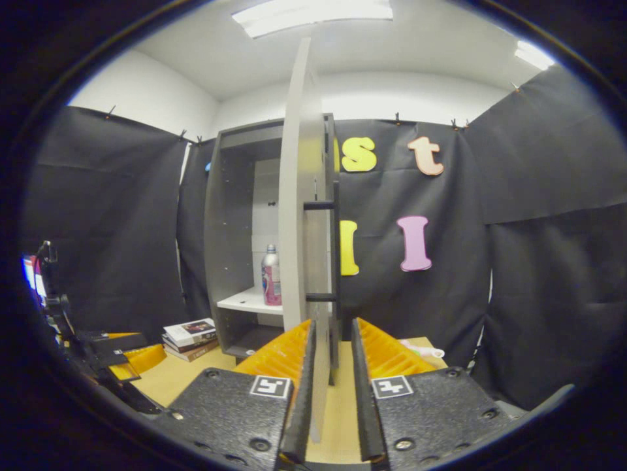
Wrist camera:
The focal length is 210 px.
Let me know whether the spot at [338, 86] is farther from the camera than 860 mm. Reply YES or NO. YES
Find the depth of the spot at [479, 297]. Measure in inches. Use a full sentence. From the lens, the spot at [479, 297] is about 31.1 in away.
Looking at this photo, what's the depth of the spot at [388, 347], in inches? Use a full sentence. The camera is separated from the spot at [388, 347] by 3.7 in.
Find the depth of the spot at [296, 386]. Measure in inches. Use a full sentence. The depth of the spot at [296, 386] is 2.6 in.
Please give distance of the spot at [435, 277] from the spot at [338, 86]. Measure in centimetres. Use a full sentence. As the crow flies, the spot at [435, 277] to the spot at [338, 86] is 155.9 cm.
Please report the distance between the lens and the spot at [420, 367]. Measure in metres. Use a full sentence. The estimated depth of the spot at [420, 367] from the camera is 0.070 m.
